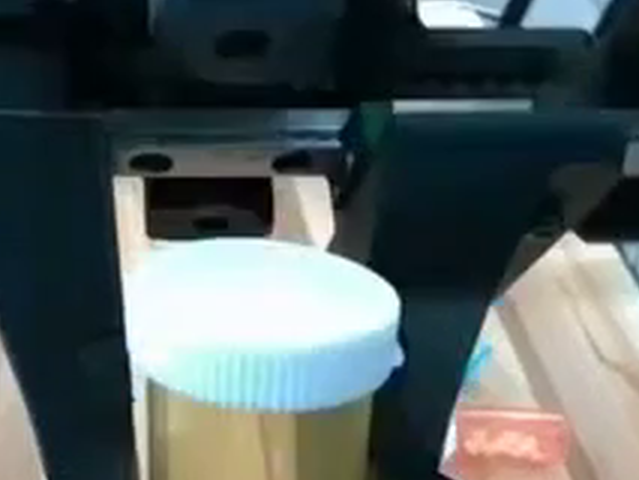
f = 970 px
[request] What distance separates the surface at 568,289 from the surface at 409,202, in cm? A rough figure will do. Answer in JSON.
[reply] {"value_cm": 41}
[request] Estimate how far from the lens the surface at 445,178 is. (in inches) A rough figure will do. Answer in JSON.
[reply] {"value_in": 5}
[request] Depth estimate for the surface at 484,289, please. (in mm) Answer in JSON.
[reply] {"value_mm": 133}
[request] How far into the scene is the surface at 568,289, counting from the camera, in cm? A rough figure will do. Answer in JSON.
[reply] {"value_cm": 52}
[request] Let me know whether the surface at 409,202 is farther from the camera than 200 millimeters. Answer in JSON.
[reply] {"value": false}
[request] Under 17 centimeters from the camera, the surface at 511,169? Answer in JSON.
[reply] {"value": true}
